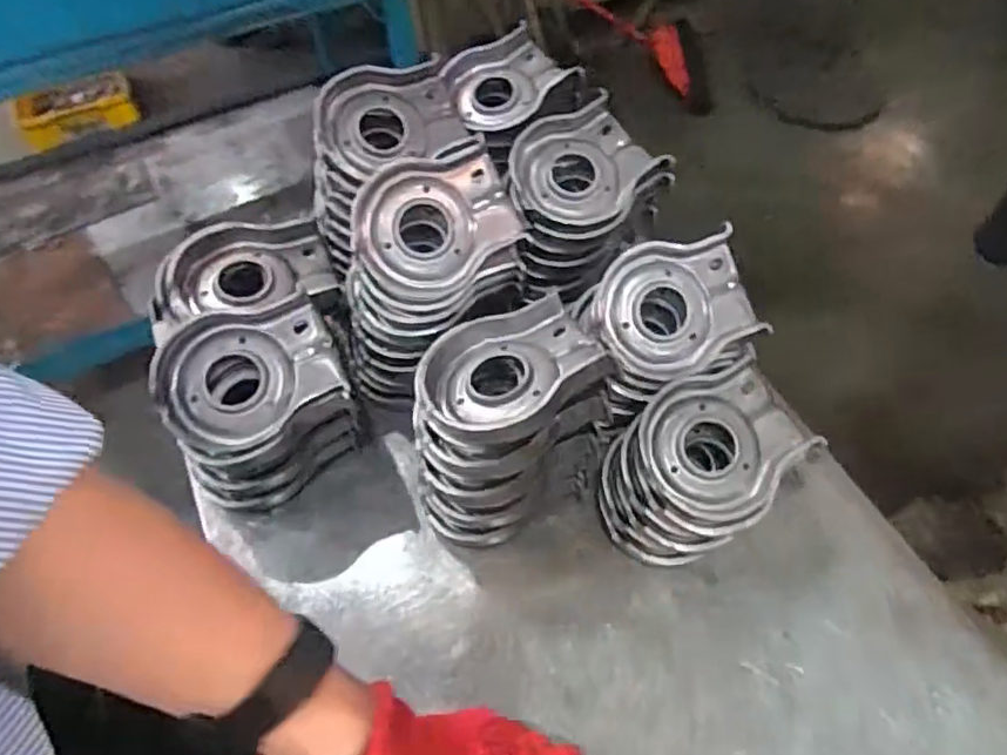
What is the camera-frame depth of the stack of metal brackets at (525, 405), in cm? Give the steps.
Opposite edges: (505, 313), (505, 541)
Real size across the line of sight ≈ 17.6 cm
Size in the image = 541 − 313 = 228 px
Focal length ≈ 690 px
Distance = focal length × real size / size in the image = 690 × 17.6 / 228 = 53.3 cm
